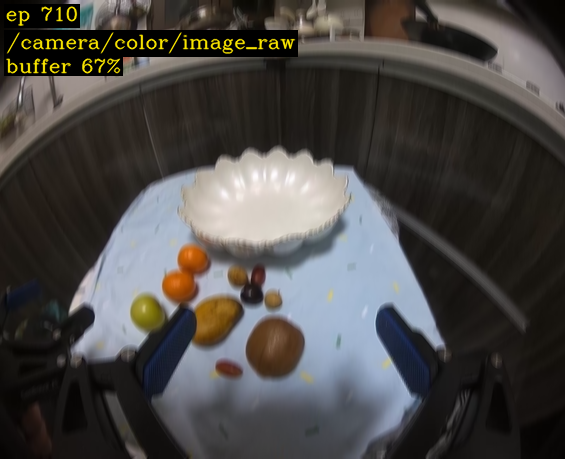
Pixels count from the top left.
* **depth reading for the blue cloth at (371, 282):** 278 mm
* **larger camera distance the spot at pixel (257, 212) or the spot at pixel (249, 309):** the spot at pixel (257, 212)
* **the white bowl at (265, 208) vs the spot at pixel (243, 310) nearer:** the spot at pixel (243, 310)
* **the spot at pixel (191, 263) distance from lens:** 279 mm
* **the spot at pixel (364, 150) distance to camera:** 481 mm
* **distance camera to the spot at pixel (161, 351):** 68 mm
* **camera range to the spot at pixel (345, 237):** 343 mm
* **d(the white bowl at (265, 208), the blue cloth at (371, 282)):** 226 mm
